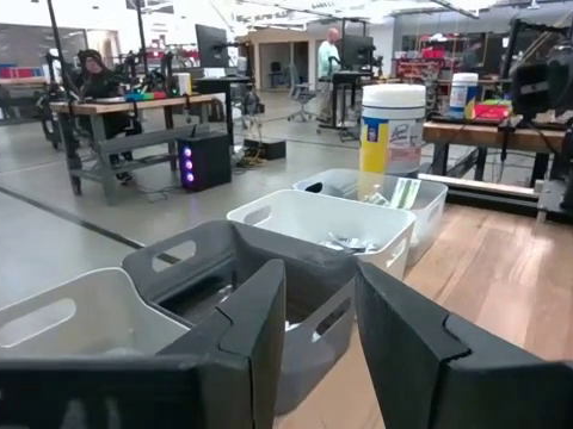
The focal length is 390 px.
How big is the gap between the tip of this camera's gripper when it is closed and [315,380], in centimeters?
23.9

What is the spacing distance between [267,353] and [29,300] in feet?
1.01

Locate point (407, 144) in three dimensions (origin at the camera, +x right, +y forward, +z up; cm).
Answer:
(20.4, 65.0, 11.8)

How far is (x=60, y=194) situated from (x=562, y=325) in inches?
157.42

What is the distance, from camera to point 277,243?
1.349 ft

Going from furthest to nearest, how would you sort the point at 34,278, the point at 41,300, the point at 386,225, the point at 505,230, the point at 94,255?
1. the point at 94,255
2. the point at 34,278
3. the point at 505,230
4. the point at 386,225
5. the point at 41,300

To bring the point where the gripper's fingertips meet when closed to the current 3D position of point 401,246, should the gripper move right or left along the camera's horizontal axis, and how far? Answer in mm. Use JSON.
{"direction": "right", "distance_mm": 120}

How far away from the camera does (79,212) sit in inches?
122.77

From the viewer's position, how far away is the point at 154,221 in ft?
9.55

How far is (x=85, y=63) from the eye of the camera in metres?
3.39

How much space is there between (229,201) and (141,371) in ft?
10.78

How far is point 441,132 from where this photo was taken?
68.03 inches

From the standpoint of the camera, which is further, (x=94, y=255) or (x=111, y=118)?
(x=111, y=118)

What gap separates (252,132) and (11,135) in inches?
135.62

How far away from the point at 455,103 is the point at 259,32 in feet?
13.65

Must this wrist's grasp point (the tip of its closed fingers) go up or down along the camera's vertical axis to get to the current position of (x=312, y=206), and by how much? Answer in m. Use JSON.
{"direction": "up", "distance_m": 0.031}

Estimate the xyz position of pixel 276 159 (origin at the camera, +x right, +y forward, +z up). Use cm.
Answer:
(-12.2, 480.0, 68.5)

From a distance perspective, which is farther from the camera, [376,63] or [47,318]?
[376,63]

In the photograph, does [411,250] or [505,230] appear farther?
[505,230]

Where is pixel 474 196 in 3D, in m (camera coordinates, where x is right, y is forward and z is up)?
(0.347, 0.707, 0.034)

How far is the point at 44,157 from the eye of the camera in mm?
4693

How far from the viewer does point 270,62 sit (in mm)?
5550

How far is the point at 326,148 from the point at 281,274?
5217 millimetres

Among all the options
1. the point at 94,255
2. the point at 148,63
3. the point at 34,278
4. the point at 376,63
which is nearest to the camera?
the point at 34,278

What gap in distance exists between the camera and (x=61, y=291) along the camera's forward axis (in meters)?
0.32

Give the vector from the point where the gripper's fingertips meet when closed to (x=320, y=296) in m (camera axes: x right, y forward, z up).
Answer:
(0.023, 0.283, -0.063)

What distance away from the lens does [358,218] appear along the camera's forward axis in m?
0.50
